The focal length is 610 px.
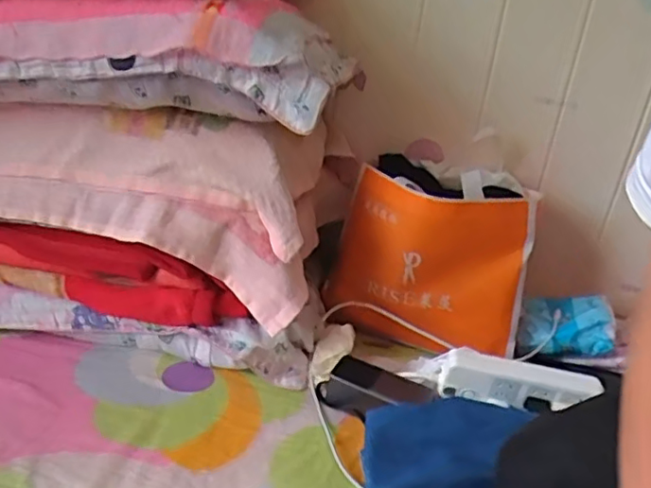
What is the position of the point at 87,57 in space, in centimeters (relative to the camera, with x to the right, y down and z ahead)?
(-26.4, -20.7, 67.3)

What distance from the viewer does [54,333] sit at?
813 mm

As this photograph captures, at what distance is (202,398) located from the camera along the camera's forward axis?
2.453 feet

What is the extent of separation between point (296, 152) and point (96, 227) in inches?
10.58

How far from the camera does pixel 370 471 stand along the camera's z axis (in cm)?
60.9

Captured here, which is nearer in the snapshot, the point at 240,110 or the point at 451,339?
the point at 240,110

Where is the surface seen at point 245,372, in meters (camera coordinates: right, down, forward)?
(-0.104, 0.166, 0.790)

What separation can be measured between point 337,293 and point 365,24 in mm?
384

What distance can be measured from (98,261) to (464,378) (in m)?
0.475

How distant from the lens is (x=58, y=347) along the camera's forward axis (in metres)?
0.804

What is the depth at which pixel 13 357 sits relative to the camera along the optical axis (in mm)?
779

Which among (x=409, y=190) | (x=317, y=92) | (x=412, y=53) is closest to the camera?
(x=317, y=92)

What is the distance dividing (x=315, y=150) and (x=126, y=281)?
1.013 ft

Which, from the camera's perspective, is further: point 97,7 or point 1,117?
point 1,117

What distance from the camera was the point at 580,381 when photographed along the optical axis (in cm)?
72.4

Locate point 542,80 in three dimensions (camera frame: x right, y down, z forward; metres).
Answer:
(0.305, -0.230, 0.867)

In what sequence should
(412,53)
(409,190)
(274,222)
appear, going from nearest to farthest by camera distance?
(274,222), (409,190), (412,53)

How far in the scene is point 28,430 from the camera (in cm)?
67.3

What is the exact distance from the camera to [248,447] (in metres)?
0.696

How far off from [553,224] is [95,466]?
0.822m

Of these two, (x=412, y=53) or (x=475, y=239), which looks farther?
(x=412, y=53)

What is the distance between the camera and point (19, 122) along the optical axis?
0.744 meters

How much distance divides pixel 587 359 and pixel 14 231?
78.9 centimetres
